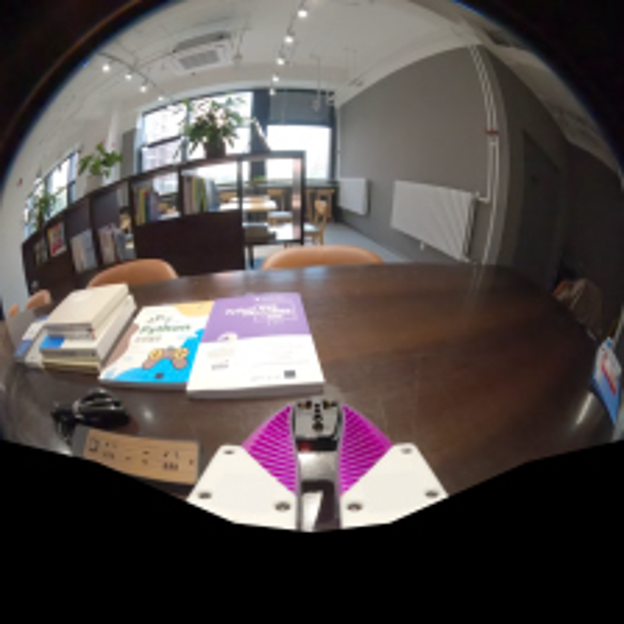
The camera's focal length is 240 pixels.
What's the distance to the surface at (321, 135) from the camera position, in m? around 4.978 m
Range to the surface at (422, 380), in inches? around 13.4 in
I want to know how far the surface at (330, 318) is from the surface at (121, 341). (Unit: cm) around 43.5 cm
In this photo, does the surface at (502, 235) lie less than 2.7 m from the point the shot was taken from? yes
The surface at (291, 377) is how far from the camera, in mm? around 325 mm
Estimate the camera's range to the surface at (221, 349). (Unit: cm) around 37.0 cm
